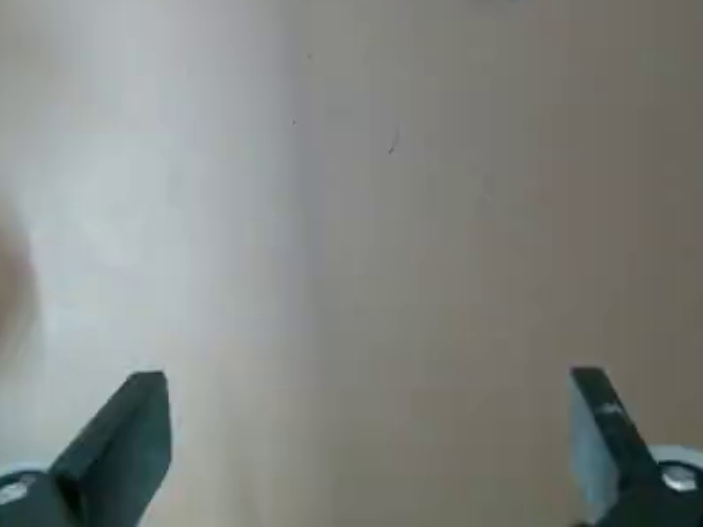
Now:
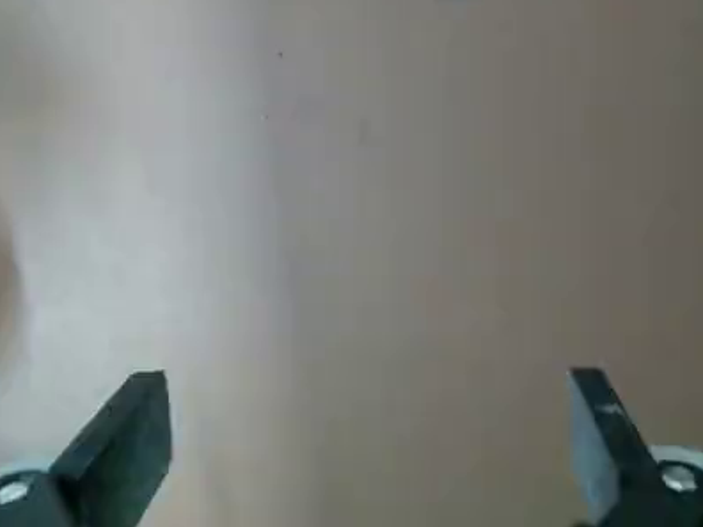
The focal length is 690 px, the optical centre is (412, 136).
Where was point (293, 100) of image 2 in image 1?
[317, 95]
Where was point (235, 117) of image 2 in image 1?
[255, 113]
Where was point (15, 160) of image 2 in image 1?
[24, 154]
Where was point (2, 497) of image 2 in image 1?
on the gripper
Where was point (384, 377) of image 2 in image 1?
[407, 383]
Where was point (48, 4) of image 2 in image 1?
out of view
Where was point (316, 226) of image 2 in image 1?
[339, 227]
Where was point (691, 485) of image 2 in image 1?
on the gripper
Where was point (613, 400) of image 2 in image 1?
on the gripper
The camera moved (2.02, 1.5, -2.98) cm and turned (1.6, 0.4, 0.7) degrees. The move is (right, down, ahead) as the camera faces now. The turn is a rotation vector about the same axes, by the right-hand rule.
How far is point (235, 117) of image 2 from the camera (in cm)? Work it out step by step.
In image 1: (255, 113)
Lens distortion: small
With the camera's turn undone = (255, 113) rotated by (-1.6, -0.4, -0.7) degrees = (250, 134)
Shift in y = 134 - 117 = 17 px
Pixels from centre = 134 - 136 = -2 px
Depth = (focal length * move down - pixels from centre * move ahead) / shift = (690 * 1.5 - (-2) * (-2.98)) / 17 = (1035 - 5.96) / 17 = 1029.04 / 17 = 60.5 cm
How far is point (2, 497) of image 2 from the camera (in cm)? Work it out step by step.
In image 1: it moves with the camera, so can't triangulate
Depth: about 9.6 cm
